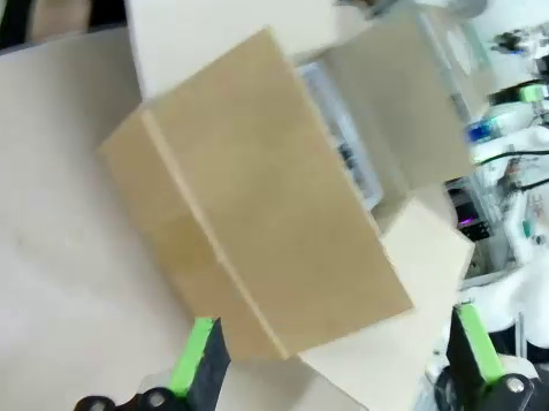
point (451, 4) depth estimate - 1.959 metres.
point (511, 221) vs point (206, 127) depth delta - 1.452 metres.
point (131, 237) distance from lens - 0.392 metres.
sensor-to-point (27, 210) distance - 0.324 metres.
